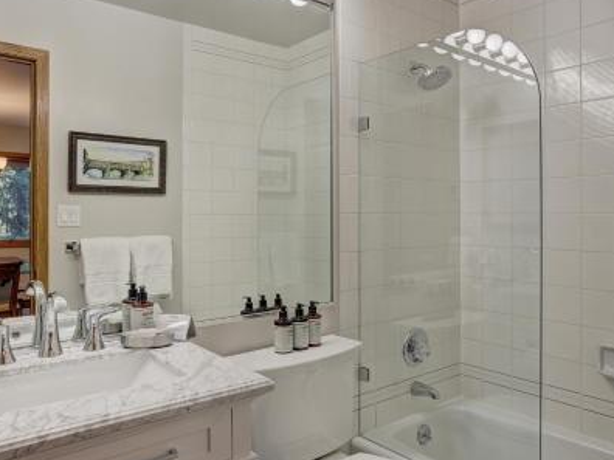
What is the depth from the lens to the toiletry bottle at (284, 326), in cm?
166.4
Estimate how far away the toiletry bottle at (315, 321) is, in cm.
174.4
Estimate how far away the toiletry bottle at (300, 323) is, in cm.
169.7
